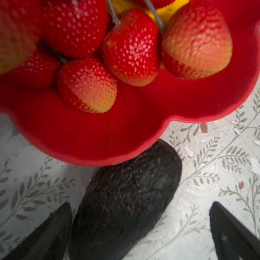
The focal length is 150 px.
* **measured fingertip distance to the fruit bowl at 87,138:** 52 mm.
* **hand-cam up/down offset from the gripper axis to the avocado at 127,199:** Up 15 mm.
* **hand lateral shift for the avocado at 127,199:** Left 6 mm.
